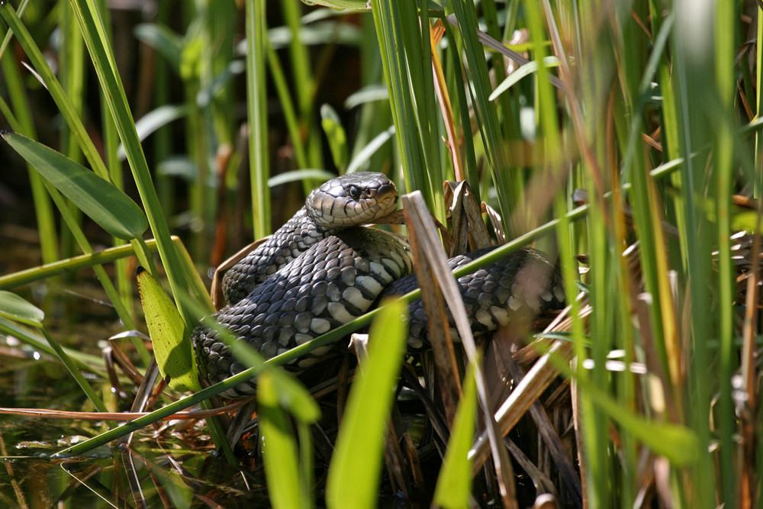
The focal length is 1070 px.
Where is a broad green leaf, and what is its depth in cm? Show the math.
Position in the image: (168, 334)
Opposite edges: (142, 268), (188, 389)
Apparent size = √((188 − 142)² + (389 − 268)²) = 129 px
Actual size ≈ 4.4 cm
Depth = focal length × actual size ÷ apparent size = 1070 × 4.4 ÷ 129 = 36.5 cm
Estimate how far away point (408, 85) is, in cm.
36.5
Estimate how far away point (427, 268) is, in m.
0.33
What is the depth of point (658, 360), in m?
0.27
